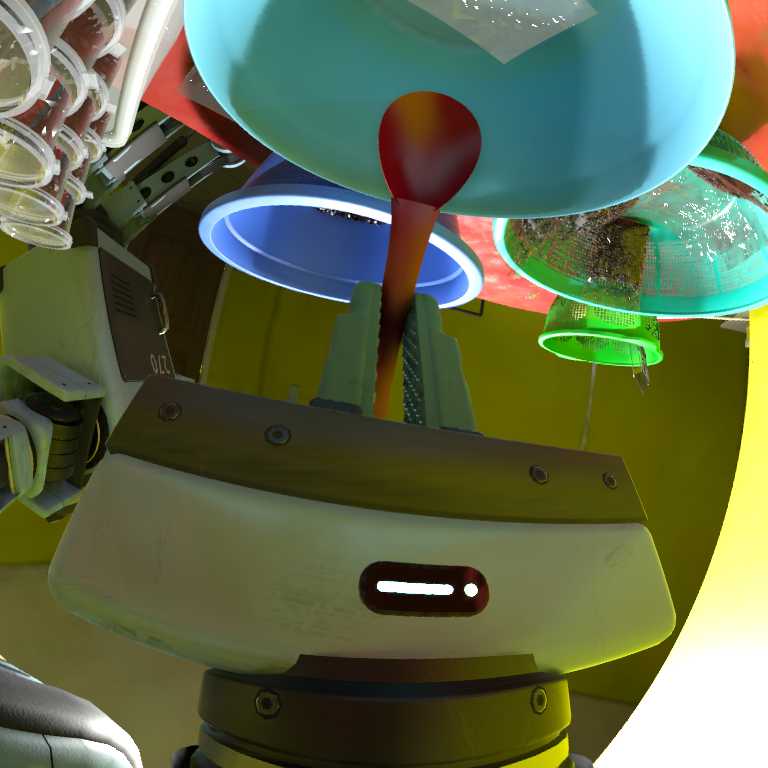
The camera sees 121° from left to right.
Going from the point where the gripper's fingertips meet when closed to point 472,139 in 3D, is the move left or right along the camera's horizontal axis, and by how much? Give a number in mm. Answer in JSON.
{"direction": "right", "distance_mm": 36}

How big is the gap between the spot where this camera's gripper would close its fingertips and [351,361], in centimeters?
5.8

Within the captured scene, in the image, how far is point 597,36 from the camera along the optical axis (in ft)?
0.36

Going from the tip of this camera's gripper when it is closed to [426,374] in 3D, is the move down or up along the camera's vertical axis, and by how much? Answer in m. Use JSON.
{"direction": "down", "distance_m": 0.029}

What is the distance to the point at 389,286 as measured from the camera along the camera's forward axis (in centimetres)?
13.9

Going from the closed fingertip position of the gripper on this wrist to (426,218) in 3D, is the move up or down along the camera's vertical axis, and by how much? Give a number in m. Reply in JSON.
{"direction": "up", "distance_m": 0.035}

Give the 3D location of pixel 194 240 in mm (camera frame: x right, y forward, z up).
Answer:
(-1335, 2181, 1011)

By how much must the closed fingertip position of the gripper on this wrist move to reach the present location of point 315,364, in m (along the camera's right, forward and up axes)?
(-0.503, 2.467, 0.111)

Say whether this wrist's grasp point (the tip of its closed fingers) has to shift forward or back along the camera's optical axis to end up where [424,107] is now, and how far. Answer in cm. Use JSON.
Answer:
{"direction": "back", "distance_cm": 2.1}

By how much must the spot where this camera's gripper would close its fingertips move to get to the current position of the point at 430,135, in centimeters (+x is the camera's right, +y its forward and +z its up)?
(1.8, -1.2, 8.1)

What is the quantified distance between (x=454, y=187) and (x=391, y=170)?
1.09 inches

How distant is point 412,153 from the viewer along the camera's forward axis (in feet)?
0.46

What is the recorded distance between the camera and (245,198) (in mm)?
234

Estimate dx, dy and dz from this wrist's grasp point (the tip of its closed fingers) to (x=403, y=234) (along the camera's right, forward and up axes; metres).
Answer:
(0.004, -0.014, 0.027)

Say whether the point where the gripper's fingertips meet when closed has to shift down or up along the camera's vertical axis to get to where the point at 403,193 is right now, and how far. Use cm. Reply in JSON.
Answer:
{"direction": "up", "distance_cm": 4.9}

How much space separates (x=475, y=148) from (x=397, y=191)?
4.1 cm

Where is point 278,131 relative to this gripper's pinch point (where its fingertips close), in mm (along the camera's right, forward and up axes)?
(-58, 2, 100)

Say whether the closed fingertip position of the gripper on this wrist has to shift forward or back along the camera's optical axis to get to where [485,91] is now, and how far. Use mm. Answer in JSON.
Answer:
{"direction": "forward", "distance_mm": 29}

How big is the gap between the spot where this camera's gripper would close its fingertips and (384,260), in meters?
0.37

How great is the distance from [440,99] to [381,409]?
0.471 ft
